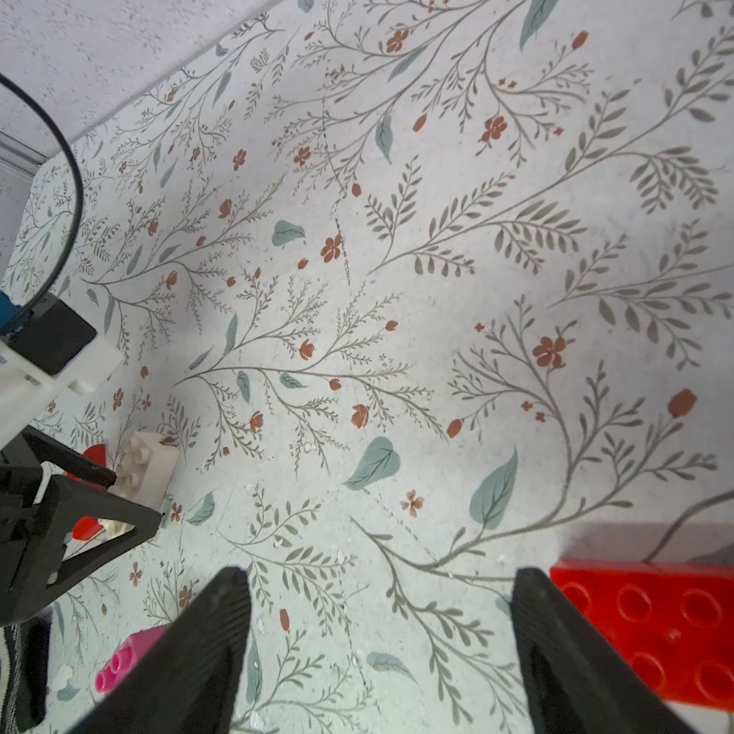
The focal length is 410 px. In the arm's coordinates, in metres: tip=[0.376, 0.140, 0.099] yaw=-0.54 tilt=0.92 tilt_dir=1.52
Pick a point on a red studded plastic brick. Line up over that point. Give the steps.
Red studded plastic brick: pixel (712, 630)
Spot straight below the gripper: (495, 555)
Offset right in the image ≈ 0.065 m
Offset up in the image ≈ -0.013 m
Image right, in the arm's axes = (cos(yaw), sin(yaw)) = (cos(-0.54), sin(-0.54)) = (0.858, -0.514)
Image up, in the arm's axes = (-sin(yaw), cos(yaw)) = (0.514, 0.858)
Move = offset right × image right + offset up × image up = 0.065 × (0.858, -0.514) + (-0.013) × (0.514, 0.858) = (0.049, -0.045) m
New position = tip + move = (0.376, 0.140) + (0.049, -0.045) = (0.425, 0.095) m
Length of the move = √(0.049² + (-0.045)²) = 0.067 m
Already lined up (within 0.02 m)? 0.067 ≥ 0.02, so no
